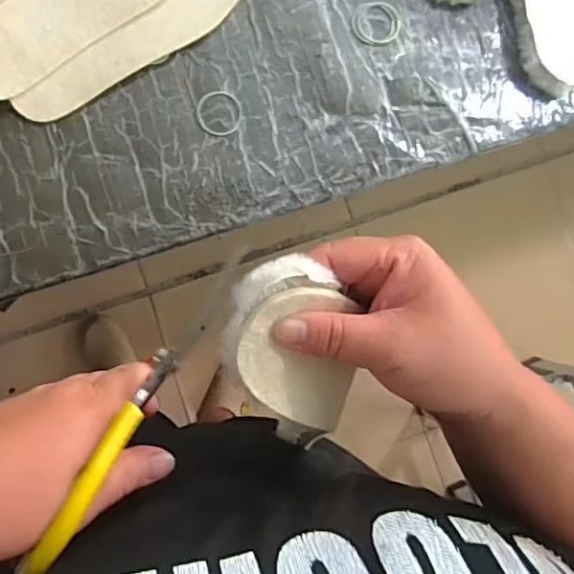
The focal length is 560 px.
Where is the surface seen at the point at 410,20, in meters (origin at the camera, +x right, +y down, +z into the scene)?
(0.114, -0.260, 0.539)

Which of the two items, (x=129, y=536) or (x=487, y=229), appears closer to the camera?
(x=129, y=536)

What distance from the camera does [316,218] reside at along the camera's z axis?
1304 millimetres

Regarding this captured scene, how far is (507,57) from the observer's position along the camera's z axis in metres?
0.555

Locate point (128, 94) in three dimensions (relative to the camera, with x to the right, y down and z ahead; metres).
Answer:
(-0.147, -0.178, 0.479)

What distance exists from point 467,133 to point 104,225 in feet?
1.141

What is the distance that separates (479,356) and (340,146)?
304 millimetres

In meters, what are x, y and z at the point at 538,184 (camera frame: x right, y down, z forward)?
(0.596, -0.265, 1.460)

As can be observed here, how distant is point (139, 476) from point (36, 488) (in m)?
0.054

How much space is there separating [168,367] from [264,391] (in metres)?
0.050

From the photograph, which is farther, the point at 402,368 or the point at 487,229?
the point at 487,229

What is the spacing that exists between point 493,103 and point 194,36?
11.46 inches

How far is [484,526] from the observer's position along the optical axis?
0.271 meters

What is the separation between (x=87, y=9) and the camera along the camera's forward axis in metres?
0.448

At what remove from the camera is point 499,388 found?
10.77 inches

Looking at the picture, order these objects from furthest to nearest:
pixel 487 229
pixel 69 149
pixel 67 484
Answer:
pixel 487 229 > pixel 69 149 > pixel 67 484

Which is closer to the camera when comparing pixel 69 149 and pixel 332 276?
pixel 332 276

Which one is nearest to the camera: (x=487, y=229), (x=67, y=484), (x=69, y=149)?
(x=67, y=484)

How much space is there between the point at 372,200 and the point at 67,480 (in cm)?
116.9

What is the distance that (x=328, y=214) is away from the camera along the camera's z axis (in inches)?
51.51

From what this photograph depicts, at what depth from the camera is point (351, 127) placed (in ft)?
1.716

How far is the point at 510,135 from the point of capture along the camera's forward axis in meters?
0.555

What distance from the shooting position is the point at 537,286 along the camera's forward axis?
1509 millimetres
